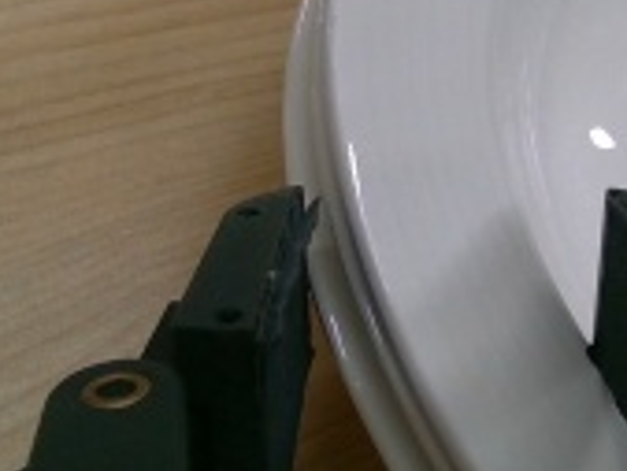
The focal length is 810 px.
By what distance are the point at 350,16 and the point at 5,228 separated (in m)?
0.07

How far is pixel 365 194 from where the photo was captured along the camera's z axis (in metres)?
0.09

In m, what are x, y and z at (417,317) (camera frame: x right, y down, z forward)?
(0.011, 0.009, 0.086)

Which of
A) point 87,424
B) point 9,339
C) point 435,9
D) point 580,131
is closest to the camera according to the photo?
point 87,424

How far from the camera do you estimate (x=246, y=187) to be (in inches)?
6.16

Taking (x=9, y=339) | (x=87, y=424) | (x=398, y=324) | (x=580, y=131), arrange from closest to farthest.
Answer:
(x=87, y=424), (x=398, y=324), (x=9, y=339), (x=580, y=131)

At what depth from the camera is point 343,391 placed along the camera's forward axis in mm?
135

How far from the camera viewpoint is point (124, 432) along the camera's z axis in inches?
2.45

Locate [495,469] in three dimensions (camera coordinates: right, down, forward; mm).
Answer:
(18, 23, 80)

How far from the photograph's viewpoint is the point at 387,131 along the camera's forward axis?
0.309 ft

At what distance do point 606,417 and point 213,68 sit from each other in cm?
11.1

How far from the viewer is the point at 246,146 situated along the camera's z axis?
16.1cm

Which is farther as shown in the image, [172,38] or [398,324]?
[172,38]

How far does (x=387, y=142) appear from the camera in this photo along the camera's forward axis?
0.09 m

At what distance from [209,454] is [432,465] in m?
0.03

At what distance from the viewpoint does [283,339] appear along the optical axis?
0.08 m

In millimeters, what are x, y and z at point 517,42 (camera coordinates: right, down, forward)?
(35, -33, 135)

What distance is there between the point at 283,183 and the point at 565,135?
56mm

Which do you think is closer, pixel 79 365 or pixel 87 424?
pixel 87 424

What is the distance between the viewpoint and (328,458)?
0.14 metres

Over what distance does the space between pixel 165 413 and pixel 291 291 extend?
20 millimetres

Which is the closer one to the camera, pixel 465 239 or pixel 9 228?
pixel 465 239
